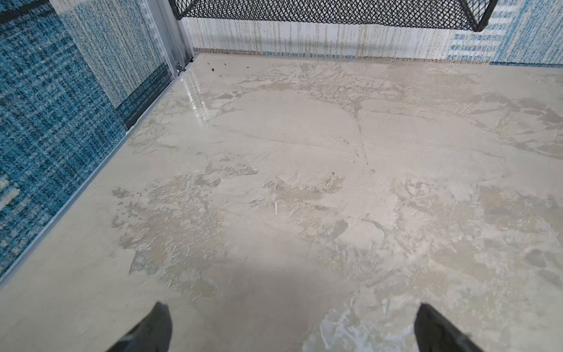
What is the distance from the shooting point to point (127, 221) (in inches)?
8.52

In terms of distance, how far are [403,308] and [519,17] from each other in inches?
16.05

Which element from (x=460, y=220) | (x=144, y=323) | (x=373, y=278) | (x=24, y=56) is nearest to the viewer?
(x=144, y=323)

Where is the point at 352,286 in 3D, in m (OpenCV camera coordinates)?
(0.049, 0.072, 0.168)

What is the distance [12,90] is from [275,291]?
11.63 inches

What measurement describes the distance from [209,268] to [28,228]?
222mm

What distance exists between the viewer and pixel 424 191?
0.693ft

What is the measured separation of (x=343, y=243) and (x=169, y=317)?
12.9cm

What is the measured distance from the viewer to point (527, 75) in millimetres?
312

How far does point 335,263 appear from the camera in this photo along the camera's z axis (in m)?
0.178

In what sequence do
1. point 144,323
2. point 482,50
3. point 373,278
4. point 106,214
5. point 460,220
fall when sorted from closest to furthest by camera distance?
point 144,323 < point 373,278 < point 460,220 < point 106,214 < point 482,50

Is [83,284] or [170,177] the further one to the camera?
[170,177]

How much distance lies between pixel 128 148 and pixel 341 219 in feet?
0.772

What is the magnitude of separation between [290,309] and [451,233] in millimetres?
135

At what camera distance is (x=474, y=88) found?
0.301 meters

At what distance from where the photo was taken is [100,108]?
0.328m

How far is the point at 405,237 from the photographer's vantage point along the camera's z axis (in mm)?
186

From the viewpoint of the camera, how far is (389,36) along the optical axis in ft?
1.199

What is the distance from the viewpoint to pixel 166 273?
7.30 inches

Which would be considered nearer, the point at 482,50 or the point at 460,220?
the point at 460,220

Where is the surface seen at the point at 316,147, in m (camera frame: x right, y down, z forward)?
(0.037, -0.028, 0.255)

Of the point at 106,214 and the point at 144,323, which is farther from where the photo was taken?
the point at 106,214

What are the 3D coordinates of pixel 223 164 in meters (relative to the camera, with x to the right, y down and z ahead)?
(-0.058, -0.011, 0.250)
